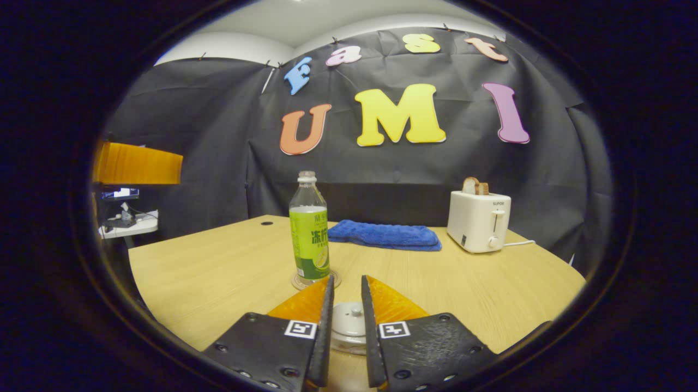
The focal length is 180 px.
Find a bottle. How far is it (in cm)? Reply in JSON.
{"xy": [309, 239], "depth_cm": 26.5}
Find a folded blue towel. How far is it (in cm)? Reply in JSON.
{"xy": [384, 235], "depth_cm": 52.3}
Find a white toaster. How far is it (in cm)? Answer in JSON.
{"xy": [479, 221], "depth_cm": 34.4}
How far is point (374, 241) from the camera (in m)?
0.493
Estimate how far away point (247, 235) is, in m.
0.569
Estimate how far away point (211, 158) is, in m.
0.850
